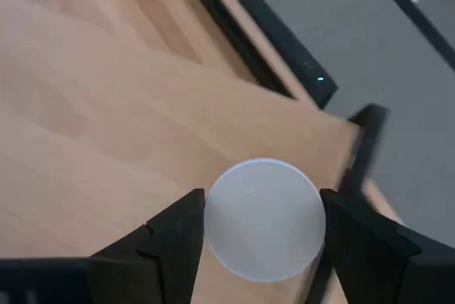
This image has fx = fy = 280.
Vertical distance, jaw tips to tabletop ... 6.8 centimetres.
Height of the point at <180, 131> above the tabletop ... 0.0 centimetres.
